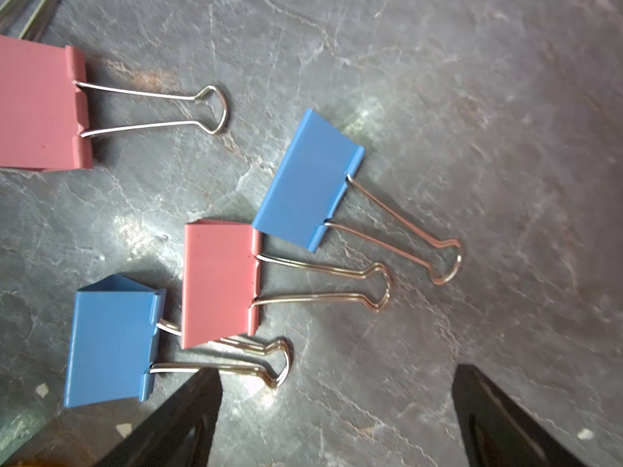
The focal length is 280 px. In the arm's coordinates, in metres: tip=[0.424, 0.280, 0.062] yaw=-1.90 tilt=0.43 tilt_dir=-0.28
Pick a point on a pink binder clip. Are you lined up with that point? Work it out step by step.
Pink binder clip: at (31, 75)
Going straight down, the gripper lands at: (336, 331)
Error right in the image ≈ -0.139 m
Error up in the image ≈ 0.113 m
Image right, in the arm's axes = (cos(yaw), sin(yaw)) = (cos(-1.90), sin(-1.90)) = (-0.323, -0.946)
Image up, in the arm's axes = (-sin(yaw), cos(yaw)) = (0.946, -0.323)
Move = error right × image right + error up × image up = -0.139 × (-0.323, -0.946) + 0.113 × (0.946, -0.323) = (0.152, 0.095) m
New position = tip + move = (0.424, 0.280) + (0.152, 0.095) = (0.576, 0.375) m
Length of the move = √(0.152² + 0.095²) = 0.179 m
Lined up (within 0.02 m)? 0.179 ≥ 0.02, so no
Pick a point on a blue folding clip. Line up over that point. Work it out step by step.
Blue folding clip: at (322, 157)
Going straight down, the gripper lands at: (336, 331)
Error right in the image ≈ -0.007 m
Error up in the image ≈ 0.078 m
Image right, in the arm's axes = (cos(yaw), sin(yaw)) = (cos(-1.90), sin(-1.90)) = (-0.323, -0.946)
Image up, in the arm's axes = (-sin(yaw), cos(yaw)) = (0.946, -0.323)
Move = error right × image right + error up × image up = -0.007 × (-0.323, -0.946) + 0.078 × (0.946, -0.323) = (0.076, -0.019) m
New position = tip + move = (0.424, 0.280) + (0.076, -0.019) = (0.500, 0.261) m
Length of the move = √(0.076² + (-0.019)²) = 0.078 m
Lined up to begin with (within 0.02 m)? 0.078 ≥ 0.02, so no
